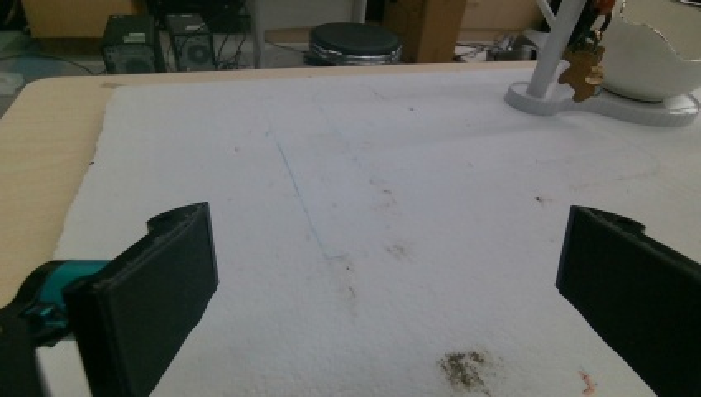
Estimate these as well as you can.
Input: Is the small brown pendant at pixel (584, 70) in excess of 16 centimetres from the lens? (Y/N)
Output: Y
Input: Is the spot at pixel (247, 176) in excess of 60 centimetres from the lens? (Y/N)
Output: N
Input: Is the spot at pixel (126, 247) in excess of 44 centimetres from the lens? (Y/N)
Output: N
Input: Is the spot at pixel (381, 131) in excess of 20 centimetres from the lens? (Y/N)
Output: Y
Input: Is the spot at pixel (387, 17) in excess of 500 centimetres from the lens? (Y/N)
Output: N
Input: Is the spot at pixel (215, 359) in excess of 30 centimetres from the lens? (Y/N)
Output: N
